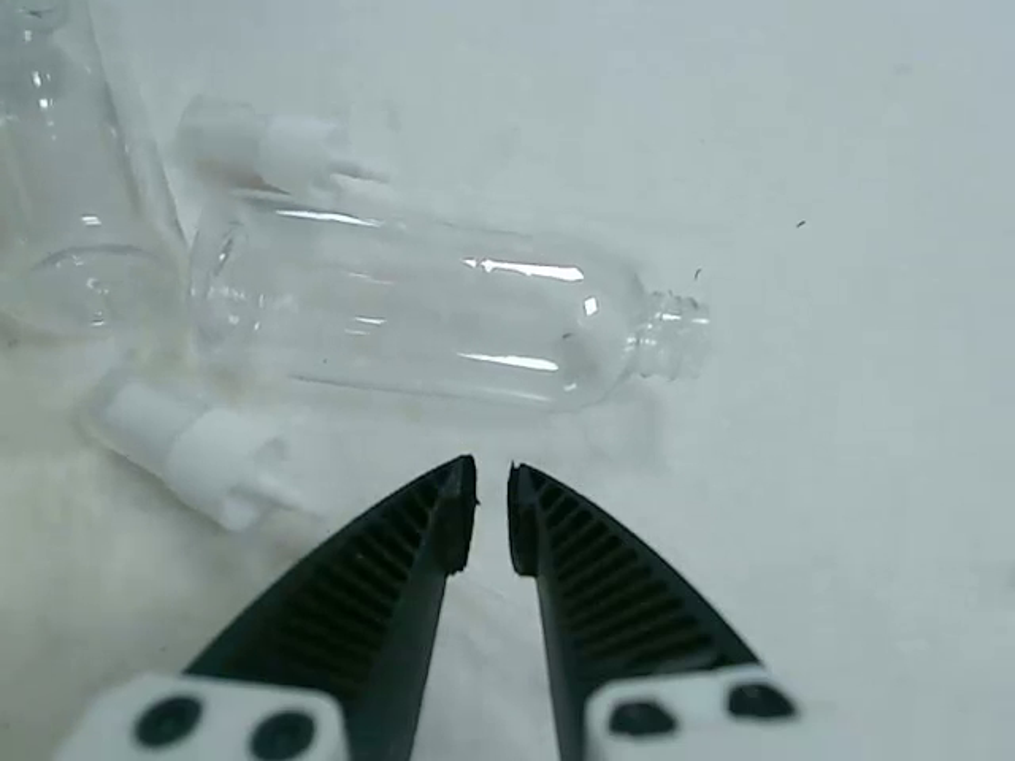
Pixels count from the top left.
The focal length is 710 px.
> How long is it, the bottle @ column 421, row 305?
145 millimetres
> i need the depth for the bottle @ column 421, row 305
202 millimetres
